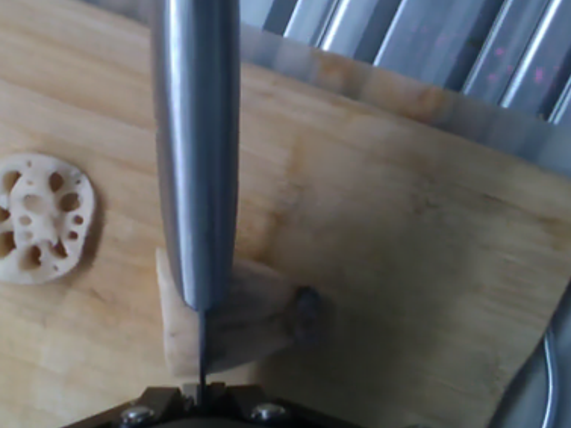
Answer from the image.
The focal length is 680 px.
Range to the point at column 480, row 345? 30.8 centimeters
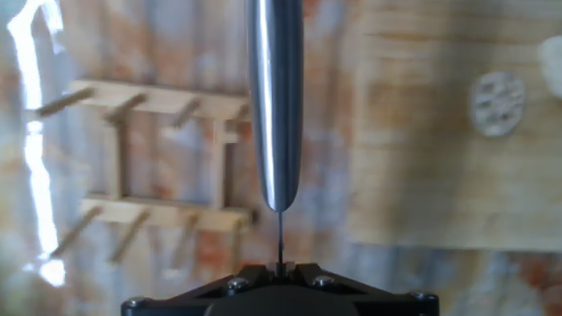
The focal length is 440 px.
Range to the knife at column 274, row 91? 14.0 centimeters
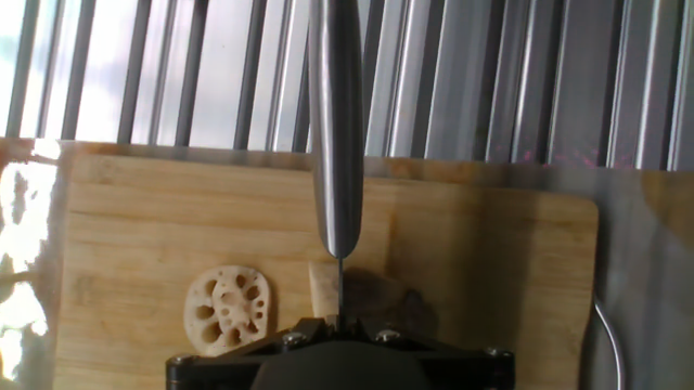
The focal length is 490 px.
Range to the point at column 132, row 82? 33.9 centimeters
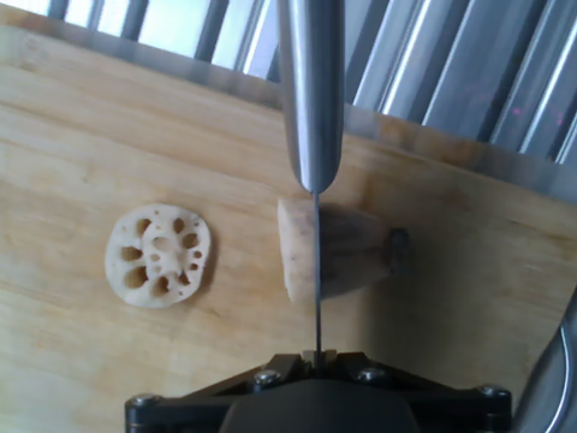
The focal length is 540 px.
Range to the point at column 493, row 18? 28.5 centimeters
